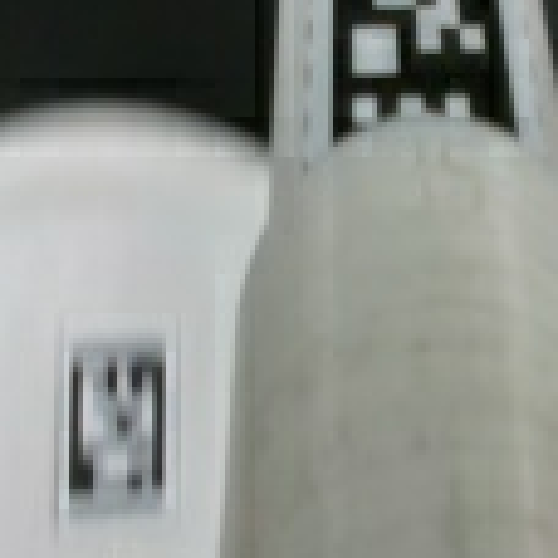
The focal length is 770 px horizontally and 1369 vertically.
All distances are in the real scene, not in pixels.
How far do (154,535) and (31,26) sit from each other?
72mm

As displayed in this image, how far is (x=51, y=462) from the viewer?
0.173 meters

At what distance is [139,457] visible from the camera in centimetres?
17.4

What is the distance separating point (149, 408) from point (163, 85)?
43 millimetres

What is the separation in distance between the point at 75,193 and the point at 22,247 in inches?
0.51

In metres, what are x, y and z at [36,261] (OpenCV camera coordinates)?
(-0.052, -0.002, 0.176)

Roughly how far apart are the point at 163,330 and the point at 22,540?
37 mm

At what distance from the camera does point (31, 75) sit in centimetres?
18.5

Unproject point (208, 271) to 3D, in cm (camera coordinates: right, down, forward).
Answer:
(-1.6, -0.1, 17.8)

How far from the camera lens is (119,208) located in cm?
17.7

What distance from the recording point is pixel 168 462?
17.4 centimetres

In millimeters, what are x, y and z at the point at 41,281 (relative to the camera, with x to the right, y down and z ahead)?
(-51, 0, 176)

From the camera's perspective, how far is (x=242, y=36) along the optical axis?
0.189m

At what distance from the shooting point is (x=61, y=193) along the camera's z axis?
0.576 ft

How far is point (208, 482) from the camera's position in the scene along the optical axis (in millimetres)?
174

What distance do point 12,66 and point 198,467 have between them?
6.7 cm

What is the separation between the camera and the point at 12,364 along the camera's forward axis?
17.4 cm
